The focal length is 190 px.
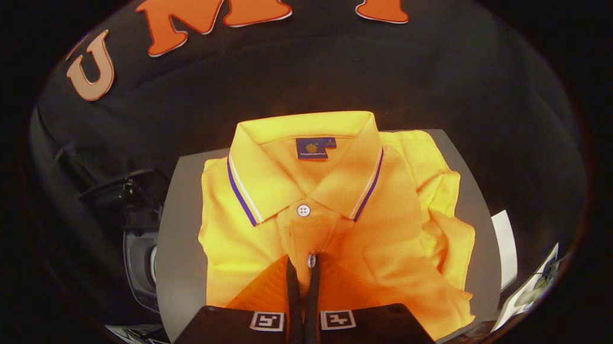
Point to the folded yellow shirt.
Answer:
(250, 241)

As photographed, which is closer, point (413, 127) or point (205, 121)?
point (205, 121)

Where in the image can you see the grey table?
(179, 248)

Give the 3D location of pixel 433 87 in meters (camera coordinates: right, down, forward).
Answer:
(0.473, -0.366, 0.528)

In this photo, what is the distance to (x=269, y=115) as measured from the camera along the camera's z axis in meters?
0.58

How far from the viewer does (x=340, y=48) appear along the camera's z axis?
41.2 centimetres

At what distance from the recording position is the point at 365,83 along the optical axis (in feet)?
1.71

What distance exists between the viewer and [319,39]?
0.38 metres

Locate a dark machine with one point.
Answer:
[140, 241]

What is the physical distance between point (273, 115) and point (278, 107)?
0.04 meters

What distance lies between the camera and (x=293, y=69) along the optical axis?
18.04 inches

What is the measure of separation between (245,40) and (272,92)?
0.21 metres

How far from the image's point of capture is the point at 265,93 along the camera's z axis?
512 mm

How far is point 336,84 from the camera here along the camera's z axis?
517mm

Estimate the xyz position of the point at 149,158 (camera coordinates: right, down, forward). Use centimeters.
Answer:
(-68.8, -7.8, 63.0)

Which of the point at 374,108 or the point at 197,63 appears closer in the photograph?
the point at 197,63

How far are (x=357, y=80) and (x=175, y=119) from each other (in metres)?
0.60

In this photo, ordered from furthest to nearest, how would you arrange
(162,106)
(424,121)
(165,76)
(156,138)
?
(424,121)
(156,138)
(162,106)
(165,76)

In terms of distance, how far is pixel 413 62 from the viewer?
443mm

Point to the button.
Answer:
(303, 211)

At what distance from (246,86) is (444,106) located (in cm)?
76.0
